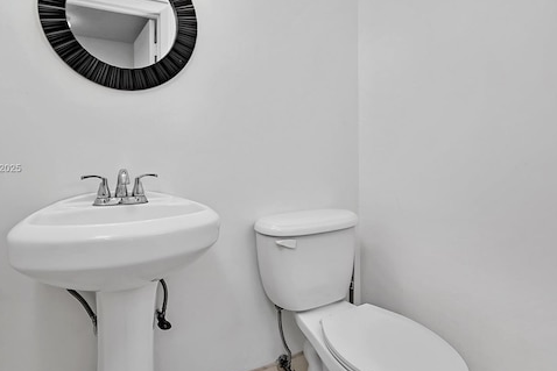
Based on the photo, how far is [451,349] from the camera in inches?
43.0

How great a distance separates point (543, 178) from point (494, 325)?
52 cm

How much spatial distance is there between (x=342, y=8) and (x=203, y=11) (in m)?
0.71

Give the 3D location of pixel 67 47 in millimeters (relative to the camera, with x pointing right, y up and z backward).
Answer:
(-669, 437, -948)

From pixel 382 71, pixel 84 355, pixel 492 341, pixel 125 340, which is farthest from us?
pixel 382 71

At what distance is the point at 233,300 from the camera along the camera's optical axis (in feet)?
4.36

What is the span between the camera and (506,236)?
46.9 inches

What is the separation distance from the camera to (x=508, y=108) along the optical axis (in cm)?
116

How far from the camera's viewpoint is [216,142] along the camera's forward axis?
124 cm

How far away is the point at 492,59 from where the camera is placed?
1.18 metres

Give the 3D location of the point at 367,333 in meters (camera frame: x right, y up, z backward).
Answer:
(0.29, -0.49, -1.14)

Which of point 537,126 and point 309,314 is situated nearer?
point 537,126

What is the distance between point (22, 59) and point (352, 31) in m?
1.38

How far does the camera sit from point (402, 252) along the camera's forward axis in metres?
1.50

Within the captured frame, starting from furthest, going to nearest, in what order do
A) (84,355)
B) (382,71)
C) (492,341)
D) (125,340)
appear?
(382,71)
(492,341)
(84,355)
(125,340)

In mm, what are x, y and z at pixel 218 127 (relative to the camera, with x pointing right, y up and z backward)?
(-237, 227, -1242)

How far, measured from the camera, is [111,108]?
1039 millimetres

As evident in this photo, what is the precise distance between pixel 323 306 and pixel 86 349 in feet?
2.85

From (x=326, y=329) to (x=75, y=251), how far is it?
855mm

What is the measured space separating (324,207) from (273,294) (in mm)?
463

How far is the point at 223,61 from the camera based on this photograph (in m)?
1.24

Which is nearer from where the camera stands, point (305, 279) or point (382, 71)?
point (305, 279)

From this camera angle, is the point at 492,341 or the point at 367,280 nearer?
the point at 492,341
